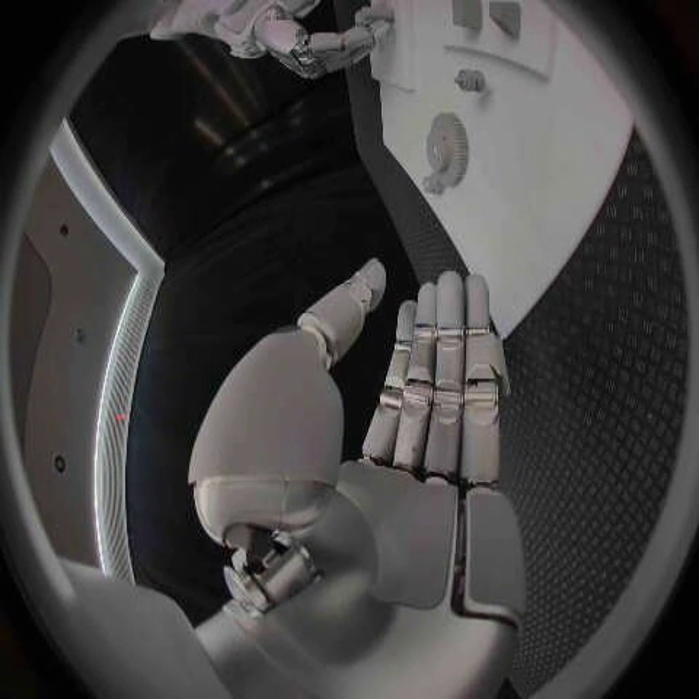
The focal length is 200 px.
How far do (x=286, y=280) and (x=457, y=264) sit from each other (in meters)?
1.109

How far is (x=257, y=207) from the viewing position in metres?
1.649

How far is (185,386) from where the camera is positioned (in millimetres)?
923

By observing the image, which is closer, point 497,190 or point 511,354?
point 497,190

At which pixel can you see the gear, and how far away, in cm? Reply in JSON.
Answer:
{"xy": [444, 144], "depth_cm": 13.4}

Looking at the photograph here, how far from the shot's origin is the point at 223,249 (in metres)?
1.452

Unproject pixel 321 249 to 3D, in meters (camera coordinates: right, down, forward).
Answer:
(-0.204, -0.528, 1.217)

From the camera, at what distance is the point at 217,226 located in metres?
1.666

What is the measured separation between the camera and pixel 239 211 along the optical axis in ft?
5.416

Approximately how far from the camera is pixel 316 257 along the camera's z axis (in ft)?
3.928

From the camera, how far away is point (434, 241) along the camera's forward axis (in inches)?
10.73

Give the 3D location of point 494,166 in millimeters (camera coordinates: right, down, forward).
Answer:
(113, -117, 105)

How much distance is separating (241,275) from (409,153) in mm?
1356

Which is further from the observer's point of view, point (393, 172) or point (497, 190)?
point (393, 172)

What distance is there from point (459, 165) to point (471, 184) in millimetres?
18

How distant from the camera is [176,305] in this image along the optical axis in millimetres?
1244

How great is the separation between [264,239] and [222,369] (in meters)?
0.907

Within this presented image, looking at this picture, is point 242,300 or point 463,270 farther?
point 242,300
